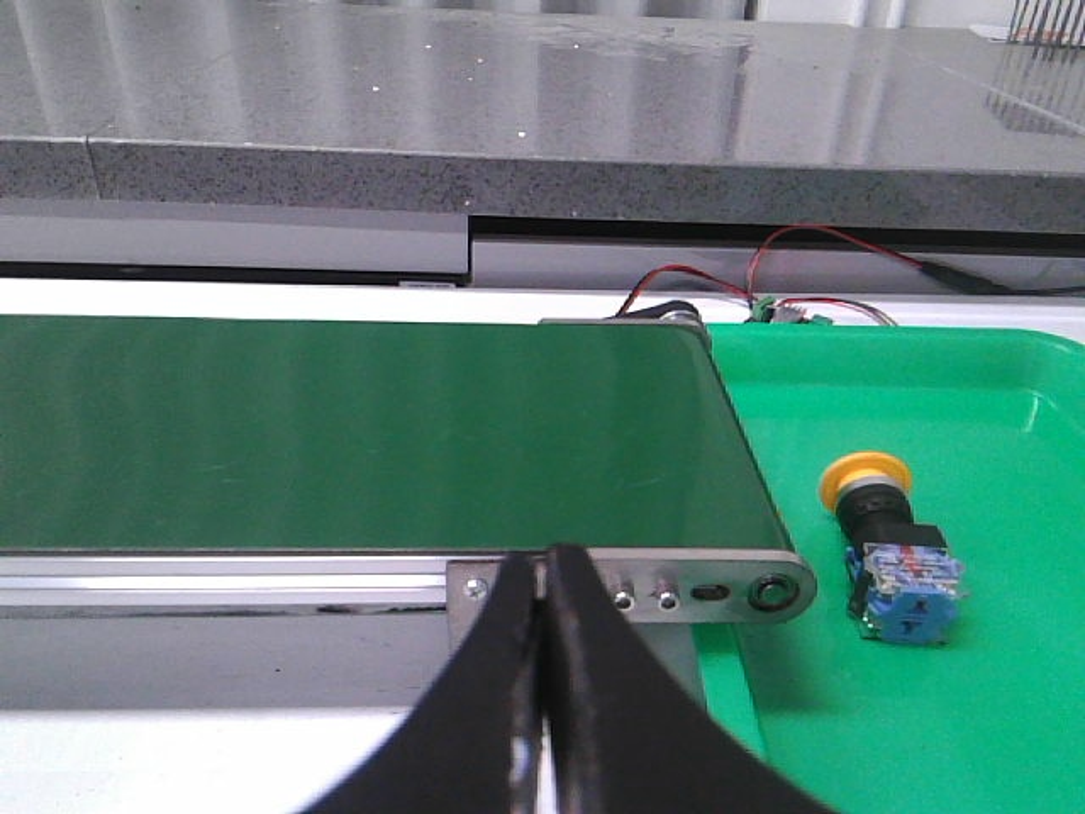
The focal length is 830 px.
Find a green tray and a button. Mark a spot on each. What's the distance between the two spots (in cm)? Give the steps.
Green tray: at (1018, 714), depth ≈ 29.2 cm
Button: at (890, 540), depth ≈ 32.4 cm
Difference across the image ≈ 6.2 cm
Depth difference = 32.4 - 29.2 = 3.2 cm
Straight-line distance = √(difference across the image² + depth difference²) = √(6.2² + 3.2²) = 7.0 cm
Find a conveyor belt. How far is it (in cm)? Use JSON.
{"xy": [358, 448], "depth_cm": 29.9}
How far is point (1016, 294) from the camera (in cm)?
59.4
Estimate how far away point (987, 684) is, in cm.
30.3
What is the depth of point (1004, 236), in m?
0.57
